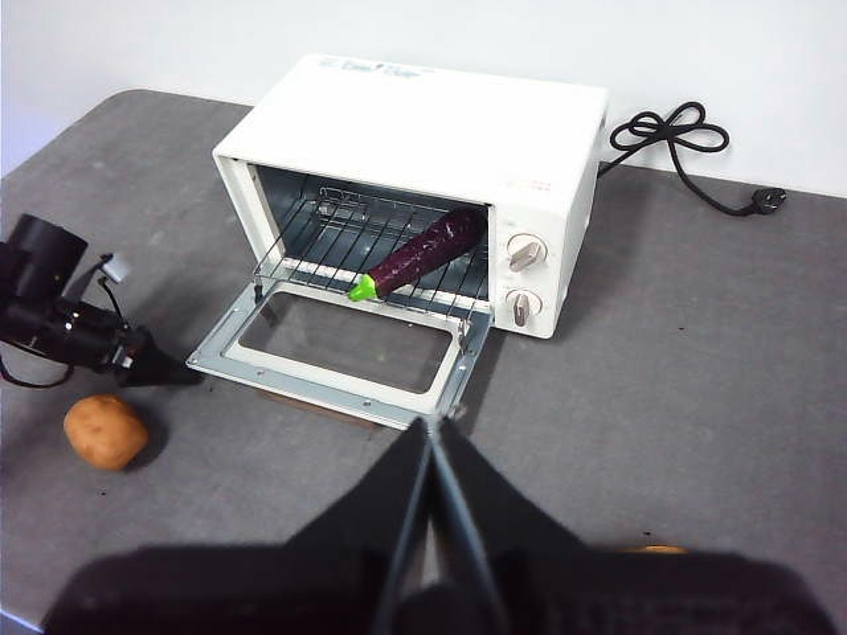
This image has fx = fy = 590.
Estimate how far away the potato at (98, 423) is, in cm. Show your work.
Actual size ~ 8.0 cm
Edges: (80, 400), (129, 462)
Size in the image = sqrt((129 - 80)**2 + (462 - 400)**2) = 79 px
Distance from the camera = focal length * actual size / size in the image = 590 * 8.0 / 79 = 59.7 cm
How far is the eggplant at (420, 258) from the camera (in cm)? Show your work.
Actual size ~ 3.8 cm
Edges: (408, 241), (429, 271)
Size in the image = sqrt((429 - 408)**2 + (271 - 241)**2) = 37 px
Distance from the camera = focal length * actual size / size in the image = 590 * 3.8 / 37 = 60.6 cm
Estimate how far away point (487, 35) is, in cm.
79.6
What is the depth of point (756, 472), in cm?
56.0
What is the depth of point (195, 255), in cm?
79.5
